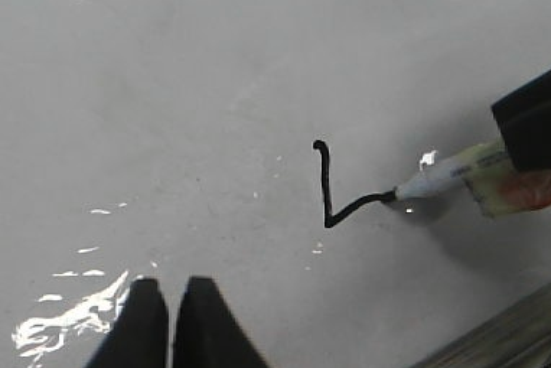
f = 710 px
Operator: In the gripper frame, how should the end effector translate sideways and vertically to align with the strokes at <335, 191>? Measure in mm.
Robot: Right: 75 mm, down: 66 mm.
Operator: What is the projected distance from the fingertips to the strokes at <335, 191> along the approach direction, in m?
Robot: 0.189 m.
